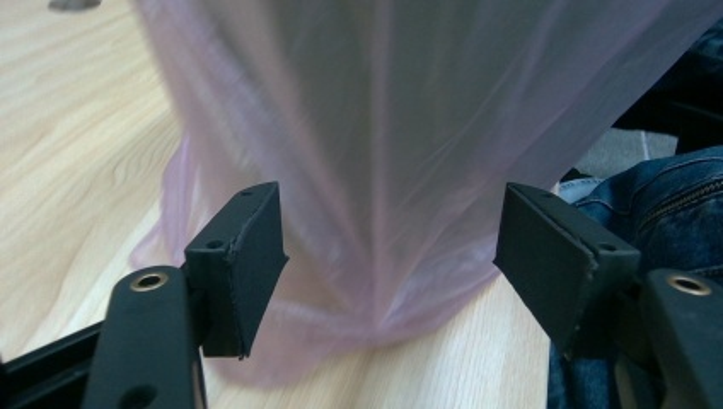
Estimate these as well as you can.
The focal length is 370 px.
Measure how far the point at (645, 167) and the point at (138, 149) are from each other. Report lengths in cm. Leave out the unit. 39.0
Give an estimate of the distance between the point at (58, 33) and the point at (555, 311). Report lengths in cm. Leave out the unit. 47.1
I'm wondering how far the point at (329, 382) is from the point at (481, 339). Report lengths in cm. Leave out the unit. 8.0
